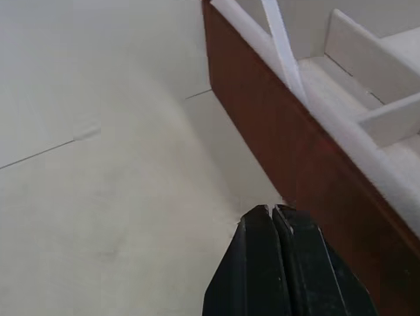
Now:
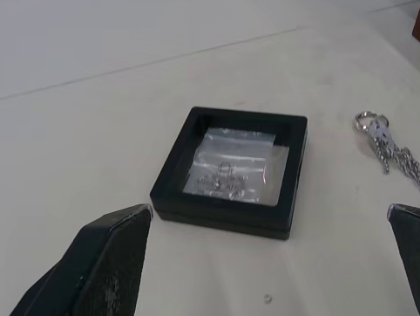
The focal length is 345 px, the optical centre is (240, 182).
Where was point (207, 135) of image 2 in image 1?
out of view
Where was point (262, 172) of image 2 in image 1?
out of view
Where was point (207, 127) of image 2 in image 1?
out of view
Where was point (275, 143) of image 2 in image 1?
out of view
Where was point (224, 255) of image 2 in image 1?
out of view
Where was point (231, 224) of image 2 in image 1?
out of view
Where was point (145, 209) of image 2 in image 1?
on the gripper
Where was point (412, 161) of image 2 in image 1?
out of view
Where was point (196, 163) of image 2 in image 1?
out of view
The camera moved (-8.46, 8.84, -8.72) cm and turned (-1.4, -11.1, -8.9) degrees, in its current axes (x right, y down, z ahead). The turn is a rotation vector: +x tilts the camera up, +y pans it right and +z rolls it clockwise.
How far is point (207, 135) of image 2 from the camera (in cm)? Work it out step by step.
In image 1: out of view, so can't triangulate
Estimated depth ~ 20.5 cm
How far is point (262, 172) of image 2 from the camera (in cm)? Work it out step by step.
In image 1: out of view, so can't triangulate
Estimated depth ~ 19.3 cm
